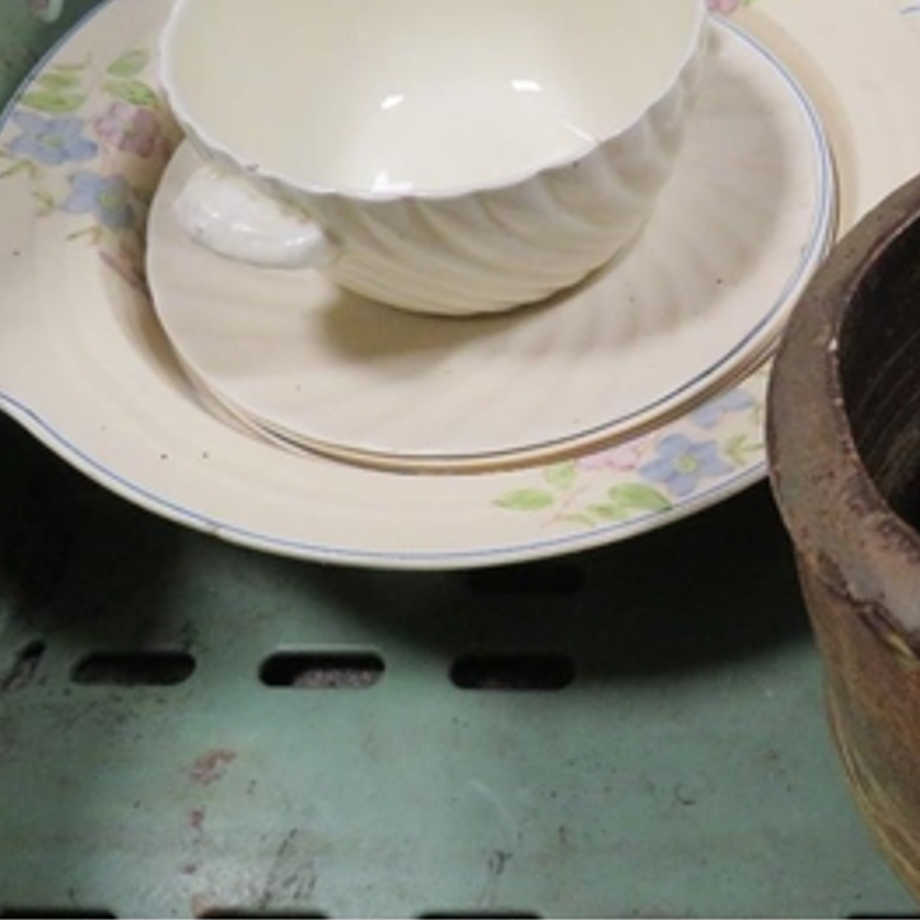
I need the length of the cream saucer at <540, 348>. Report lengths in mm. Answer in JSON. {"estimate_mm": 151}
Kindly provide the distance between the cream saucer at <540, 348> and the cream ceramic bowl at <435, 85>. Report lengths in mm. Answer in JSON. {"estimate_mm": 114}
